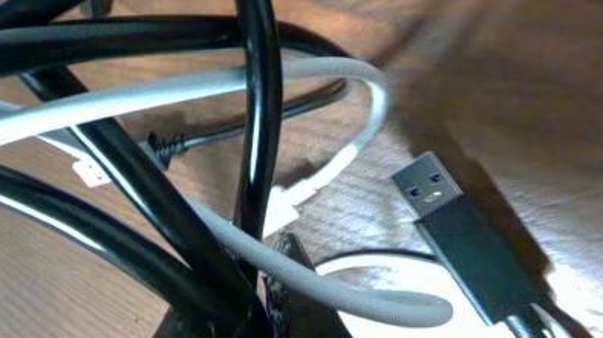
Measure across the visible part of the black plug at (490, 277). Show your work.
Actual size ≈ 1.4 cm
Edge pixels: (467, 295), (516, 259)
Size in pixels = √((516 - 467)² + (295 - 259)²) = 61 px
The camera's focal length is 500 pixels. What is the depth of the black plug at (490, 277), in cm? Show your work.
Depth = focal length · actual size / size in pixels = 500 · 1.4 / 61 = 11.5 cm
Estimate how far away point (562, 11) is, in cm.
10.7
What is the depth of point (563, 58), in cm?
10.8
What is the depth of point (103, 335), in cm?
21.0
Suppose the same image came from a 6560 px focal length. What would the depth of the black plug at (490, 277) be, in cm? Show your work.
Depth = focal length · actual size / size in pixels = 6560 · 1.4 / 61 = 150.6 cm
